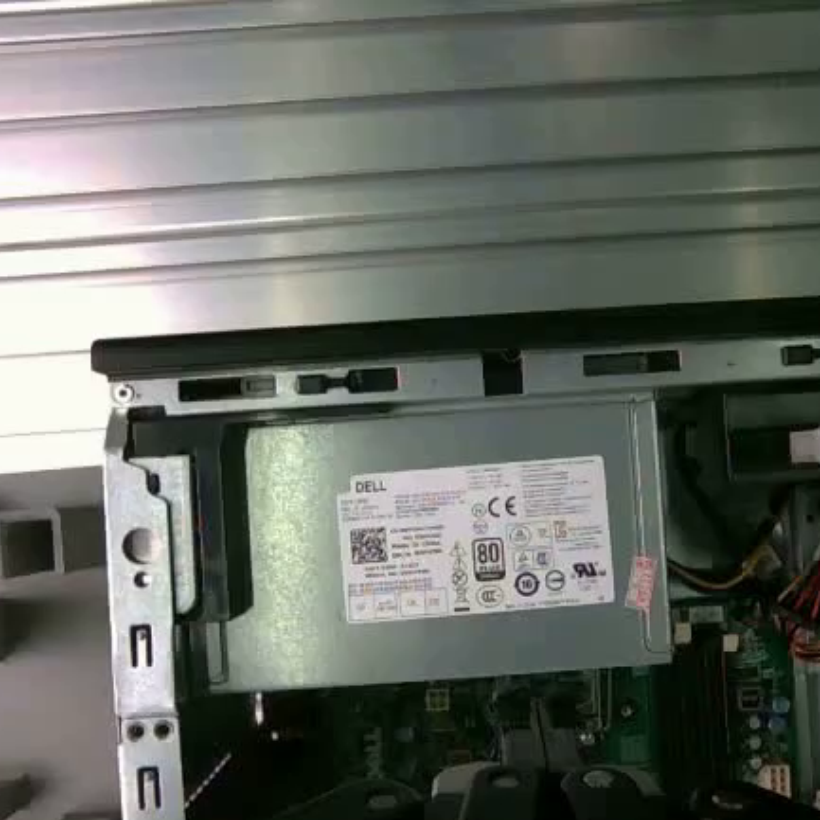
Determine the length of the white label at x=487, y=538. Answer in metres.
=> 0.076 metres
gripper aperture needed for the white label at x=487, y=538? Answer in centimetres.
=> 4.2 centimetres
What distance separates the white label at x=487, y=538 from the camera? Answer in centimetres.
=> 21.5 centimetres
